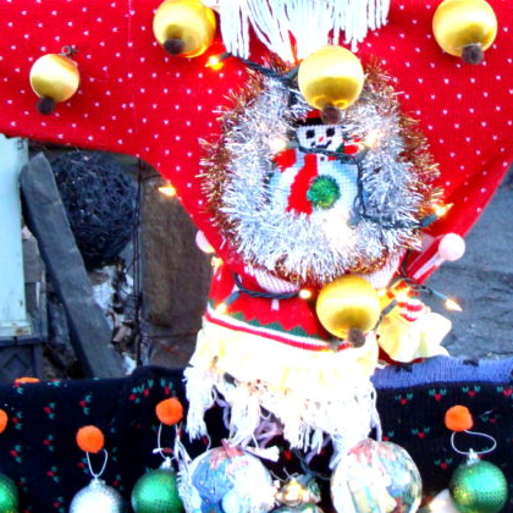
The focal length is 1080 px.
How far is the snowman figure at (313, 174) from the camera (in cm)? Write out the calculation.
Edges: (310, 121), (310, 215)
True size: about 18.0 cm
Apparent size = 215 - 121 = 94 px
Distance from the camera = focal length * true size / apparent size = 1080 * 18.0 / 94 = 206.8 cm
